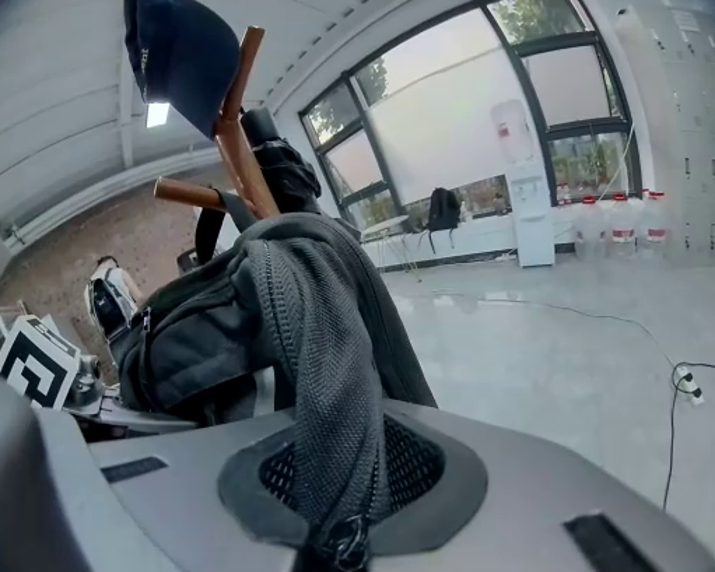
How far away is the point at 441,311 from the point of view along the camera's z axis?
4.812 ft

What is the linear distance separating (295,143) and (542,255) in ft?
10.54

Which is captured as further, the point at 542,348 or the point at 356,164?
the point at 356,164

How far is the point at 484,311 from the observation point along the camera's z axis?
125.6cm

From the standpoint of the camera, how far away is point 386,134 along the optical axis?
2.13 m

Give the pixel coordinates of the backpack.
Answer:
[200, 341]

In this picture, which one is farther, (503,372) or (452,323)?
(452,323)

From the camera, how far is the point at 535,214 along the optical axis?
4.161 feet

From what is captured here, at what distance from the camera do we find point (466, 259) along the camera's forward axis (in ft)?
6.68

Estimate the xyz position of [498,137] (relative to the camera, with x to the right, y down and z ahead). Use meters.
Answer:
(1.040, -1.119, 1.225)

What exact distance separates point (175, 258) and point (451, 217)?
327.4 cm

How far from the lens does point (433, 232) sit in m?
2.13

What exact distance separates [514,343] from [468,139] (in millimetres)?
1924

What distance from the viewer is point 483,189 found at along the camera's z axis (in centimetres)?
184.9

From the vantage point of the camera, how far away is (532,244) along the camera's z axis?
137.6cm

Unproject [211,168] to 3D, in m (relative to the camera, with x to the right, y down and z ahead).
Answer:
(-2.071, -1.702, 2.489)

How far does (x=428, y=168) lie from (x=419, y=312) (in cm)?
158.2

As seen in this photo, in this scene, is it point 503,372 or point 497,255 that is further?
point 497,255
